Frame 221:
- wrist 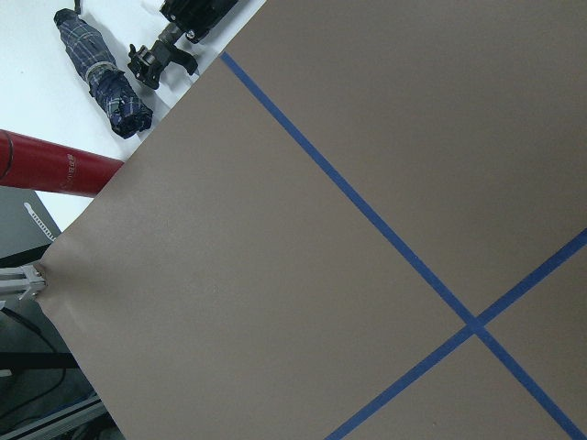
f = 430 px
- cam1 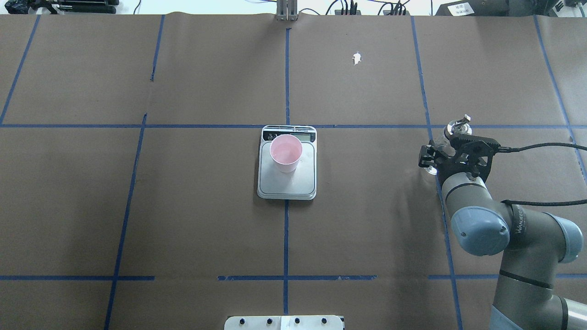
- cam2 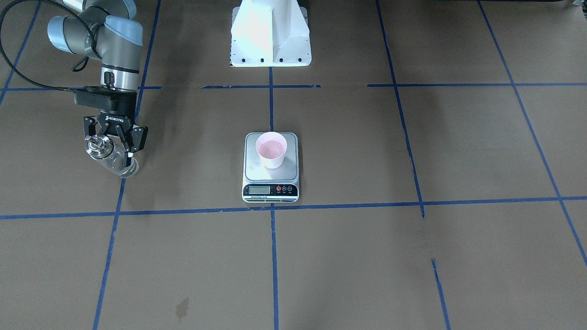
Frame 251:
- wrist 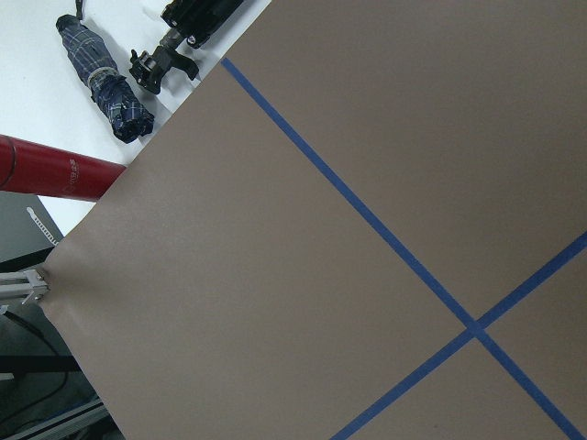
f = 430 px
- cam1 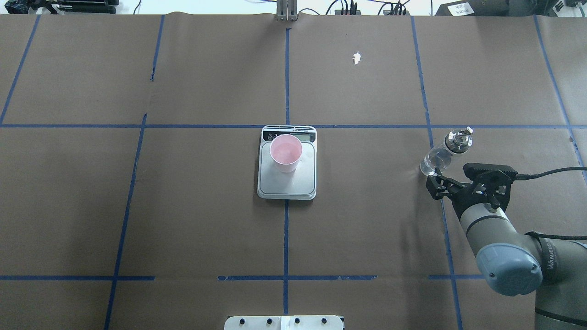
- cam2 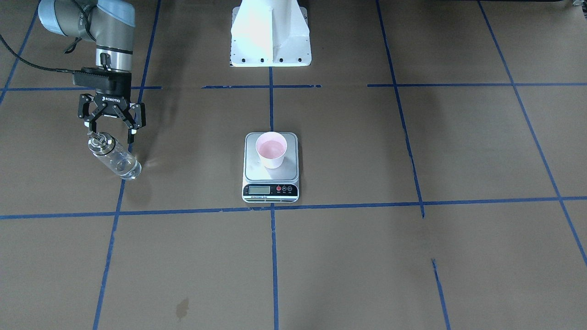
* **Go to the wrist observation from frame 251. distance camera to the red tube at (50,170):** 516 millimeters
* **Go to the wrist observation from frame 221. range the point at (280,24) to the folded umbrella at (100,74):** 301 millimeters
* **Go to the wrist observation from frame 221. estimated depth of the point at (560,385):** 370 millimeters
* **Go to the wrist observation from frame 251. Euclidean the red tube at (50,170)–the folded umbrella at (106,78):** 179 millimeters
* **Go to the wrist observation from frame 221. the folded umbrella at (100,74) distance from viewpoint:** 616 millimeters
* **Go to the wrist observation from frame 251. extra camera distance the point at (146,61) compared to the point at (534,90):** 200 millimeters
